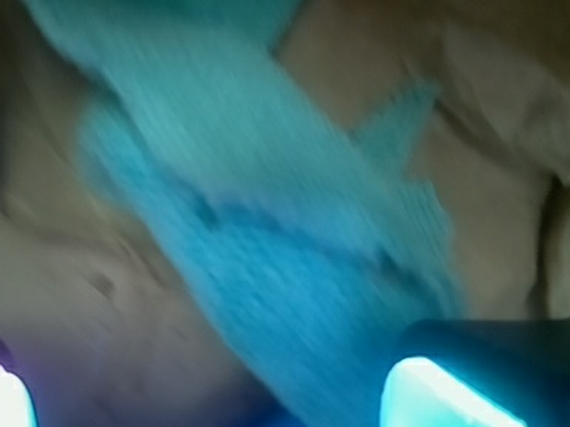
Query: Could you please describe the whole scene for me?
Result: A blurry close-up shows a crumpled piece of blue-green, fabric-like material lying across a wrinkled brownish surface. Bright, glowing cyan-white shapes appear at the bottom edge, and a dark area sits beside the one on the right.
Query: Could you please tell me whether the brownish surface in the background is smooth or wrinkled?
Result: It is wrinkled.
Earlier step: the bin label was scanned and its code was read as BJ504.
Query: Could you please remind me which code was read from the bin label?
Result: The code read from the bin label was BJ504.
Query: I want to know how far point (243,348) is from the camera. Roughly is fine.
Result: 9 centimeters.
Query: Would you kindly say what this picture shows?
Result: It shows a blurred close-up of soft-looking blue-green material on a wrinkled brown surface, with bright glowing shapes along the bottom edge.
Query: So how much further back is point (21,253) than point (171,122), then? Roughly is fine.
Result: 3 centimeters.
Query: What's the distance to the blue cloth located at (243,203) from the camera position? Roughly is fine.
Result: 8 centimeters.
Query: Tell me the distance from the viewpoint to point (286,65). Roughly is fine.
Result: 12 centimeters.
